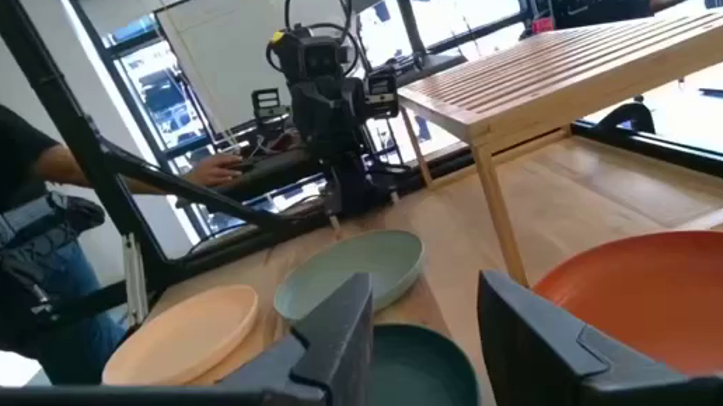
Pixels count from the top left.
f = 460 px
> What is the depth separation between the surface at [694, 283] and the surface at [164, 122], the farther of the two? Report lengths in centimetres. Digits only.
224.1
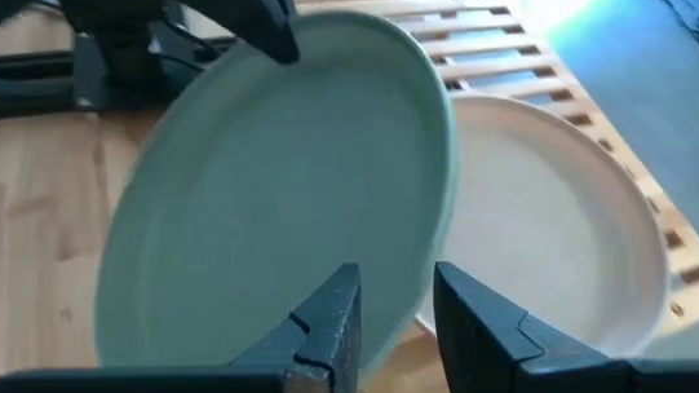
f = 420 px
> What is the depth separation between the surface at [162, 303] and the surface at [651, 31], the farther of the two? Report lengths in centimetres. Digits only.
210.8
